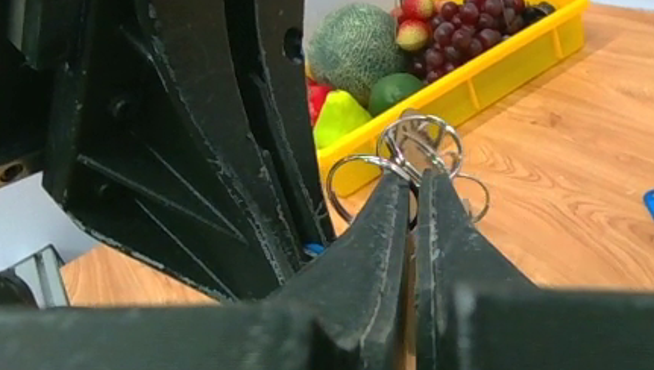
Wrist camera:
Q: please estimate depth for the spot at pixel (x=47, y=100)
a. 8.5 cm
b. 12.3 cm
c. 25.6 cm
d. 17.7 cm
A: d
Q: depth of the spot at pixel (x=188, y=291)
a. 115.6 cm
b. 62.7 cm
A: b
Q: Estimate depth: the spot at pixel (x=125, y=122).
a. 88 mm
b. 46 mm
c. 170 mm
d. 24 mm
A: c
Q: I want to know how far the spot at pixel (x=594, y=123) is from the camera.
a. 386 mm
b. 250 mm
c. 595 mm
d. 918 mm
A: c
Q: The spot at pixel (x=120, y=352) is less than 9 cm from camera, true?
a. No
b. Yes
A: b
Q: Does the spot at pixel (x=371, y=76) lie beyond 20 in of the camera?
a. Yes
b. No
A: a
